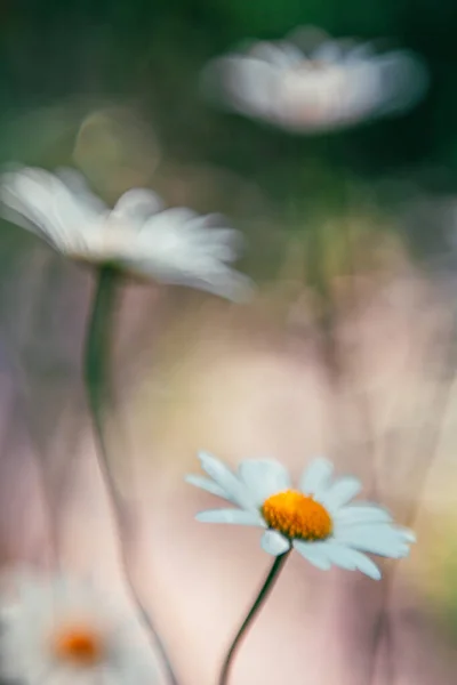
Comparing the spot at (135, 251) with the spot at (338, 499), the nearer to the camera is the spot at (338, 499).
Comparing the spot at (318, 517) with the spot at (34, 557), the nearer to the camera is the spot at (318, 517).
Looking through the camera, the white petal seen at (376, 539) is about 0.25 m away.
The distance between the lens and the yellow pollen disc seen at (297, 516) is 0.25 m.
